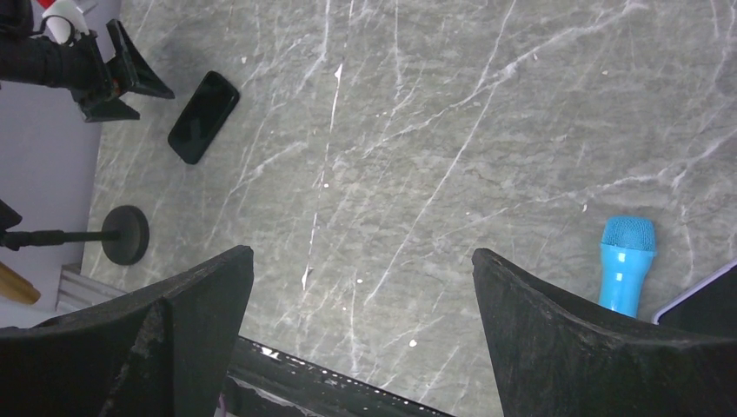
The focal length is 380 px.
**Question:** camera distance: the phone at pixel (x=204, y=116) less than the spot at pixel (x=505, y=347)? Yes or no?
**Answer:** no

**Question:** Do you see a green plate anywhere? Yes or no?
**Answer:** no

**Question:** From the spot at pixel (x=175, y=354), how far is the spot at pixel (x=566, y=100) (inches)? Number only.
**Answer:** 18.2

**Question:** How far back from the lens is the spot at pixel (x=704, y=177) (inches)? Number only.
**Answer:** 15.0

